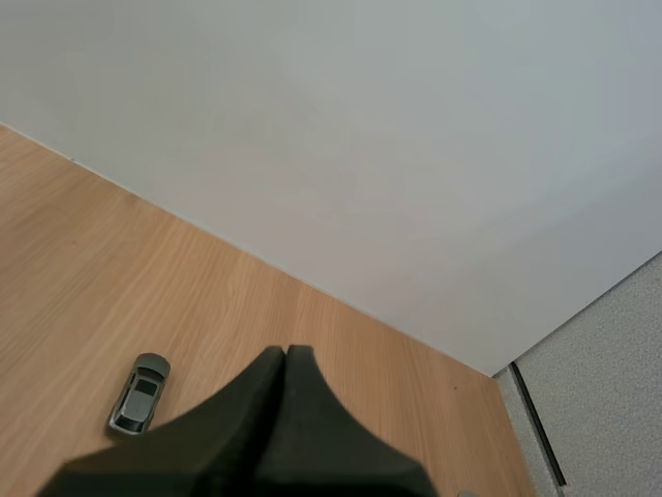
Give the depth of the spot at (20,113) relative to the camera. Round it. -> 40 centimetres.
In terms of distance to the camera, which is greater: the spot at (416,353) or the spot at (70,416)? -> The spot at (416,353).
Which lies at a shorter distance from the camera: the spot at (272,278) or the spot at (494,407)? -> The spot at (272,278).
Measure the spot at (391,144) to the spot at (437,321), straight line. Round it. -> 26 centimetres.
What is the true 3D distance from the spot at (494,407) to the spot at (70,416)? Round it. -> 49 centimetres.
